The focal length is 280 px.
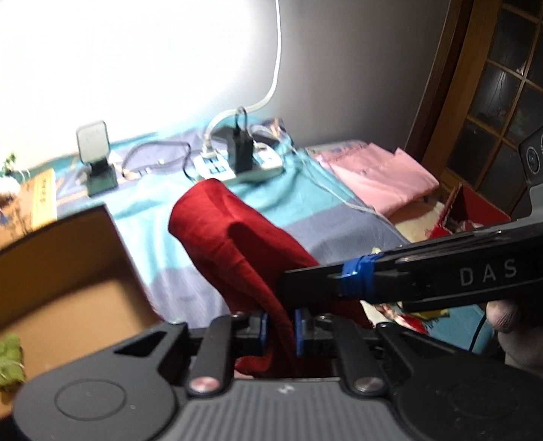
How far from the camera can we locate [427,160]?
141.4cm

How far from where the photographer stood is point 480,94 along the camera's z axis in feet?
3.312

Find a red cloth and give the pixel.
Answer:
(238, 244)

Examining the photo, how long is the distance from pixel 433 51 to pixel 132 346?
4.989ft

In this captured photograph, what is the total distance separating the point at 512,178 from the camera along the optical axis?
102.6 cm

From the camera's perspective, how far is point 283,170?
58.1 cm

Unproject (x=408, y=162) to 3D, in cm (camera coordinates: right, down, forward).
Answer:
(42.7, -18.6, 79.9)

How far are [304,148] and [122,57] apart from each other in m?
0.692

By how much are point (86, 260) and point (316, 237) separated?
1.168 ft

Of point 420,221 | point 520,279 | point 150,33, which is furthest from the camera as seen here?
point 420,221

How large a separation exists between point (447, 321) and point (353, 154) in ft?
2.104

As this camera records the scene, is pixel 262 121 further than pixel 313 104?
No

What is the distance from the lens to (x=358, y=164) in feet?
2.702

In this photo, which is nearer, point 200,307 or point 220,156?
point 200,307

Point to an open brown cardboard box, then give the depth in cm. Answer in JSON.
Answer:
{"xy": [53, 278], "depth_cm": 30.3}

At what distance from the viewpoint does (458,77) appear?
1.067 metres

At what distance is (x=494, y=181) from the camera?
1123 millimetres

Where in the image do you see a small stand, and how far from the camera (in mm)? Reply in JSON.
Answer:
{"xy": [98, 165], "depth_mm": 537}

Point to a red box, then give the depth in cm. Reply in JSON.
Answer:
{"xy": [472, 214], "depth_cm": 66.2}

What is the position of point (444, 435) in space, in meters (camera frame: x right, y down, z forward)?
(0.033, 0.041, 0.034)

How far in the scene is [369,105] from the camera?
103.8 centimetres
